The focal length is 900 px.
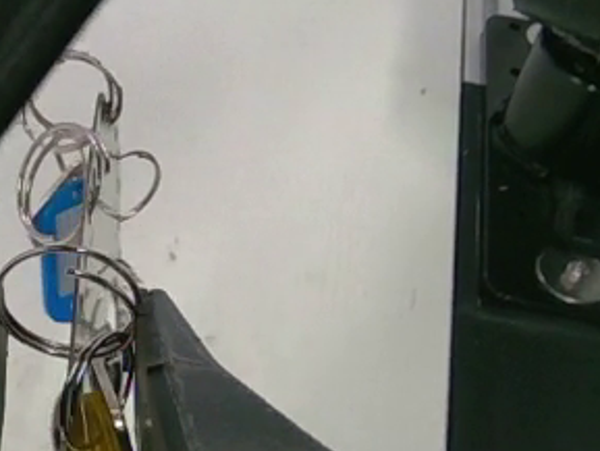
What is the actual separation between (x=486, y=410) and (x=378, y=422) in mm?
42

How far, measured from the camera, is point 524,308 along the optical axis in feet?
1.306

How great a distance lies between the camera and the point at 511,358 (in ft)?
1.257

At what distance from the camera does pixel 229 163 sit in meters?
0.429

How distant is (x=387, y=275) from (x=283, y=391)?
3.04 inches

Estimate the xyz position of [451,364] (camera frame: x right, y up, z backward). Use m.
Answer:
(0.057, -0.055, -0.377)

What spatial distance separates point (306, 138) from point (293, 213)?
5.1cm

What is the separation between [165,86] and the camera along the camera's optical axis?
45.7 centimetres

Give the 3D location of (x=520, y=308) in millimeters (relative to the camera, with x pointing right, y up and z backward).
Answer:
(87, -34, -398)

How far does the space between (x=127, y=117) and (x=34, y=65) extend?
0.369 metres

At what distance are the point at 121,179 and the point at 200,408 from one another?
1.080ft

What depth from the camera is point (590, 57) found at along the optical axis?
0.394 metres

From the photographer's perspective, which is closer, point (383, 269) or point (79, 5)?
point (79, 5)

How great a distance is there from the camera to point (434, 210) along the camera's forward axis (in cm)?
43.2

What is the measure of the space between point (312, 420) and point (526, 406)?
0.269ft

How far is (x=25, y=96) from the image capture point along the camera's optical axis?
77 millimetres

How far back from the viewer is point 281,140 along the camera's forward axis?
445 mm

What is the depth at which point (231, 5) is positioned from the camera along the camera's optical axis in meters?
0.511

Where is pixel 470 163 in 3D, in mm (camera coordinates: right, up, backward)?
(78, 30, -453)
